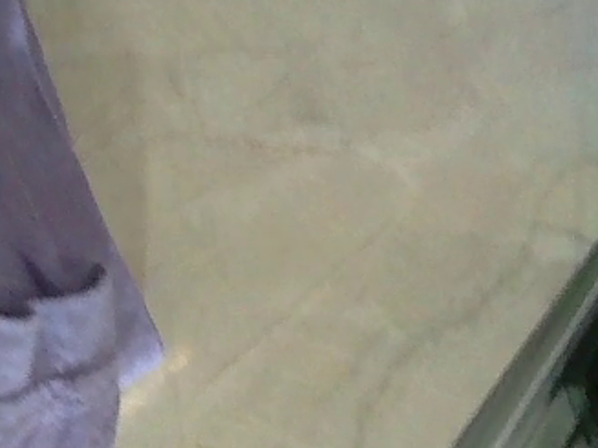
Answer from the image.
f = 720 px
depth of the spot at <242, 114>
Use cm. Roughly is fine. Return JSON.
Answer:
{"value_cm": 22}
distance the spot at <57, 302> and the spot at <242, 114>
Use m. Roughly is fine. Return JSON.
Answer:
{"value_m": 0.09}
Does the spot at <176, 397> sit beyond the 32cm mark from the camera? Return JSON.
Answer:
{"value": false}
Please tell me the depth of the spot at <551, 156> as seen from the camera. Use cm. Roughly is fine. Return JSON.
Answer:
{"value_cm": 36}
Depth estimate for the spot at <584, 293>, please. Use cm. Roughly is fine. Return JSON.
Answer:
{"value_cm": 36}
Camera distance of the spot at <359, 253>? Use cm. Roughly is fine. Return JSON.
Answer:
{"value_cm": 25}
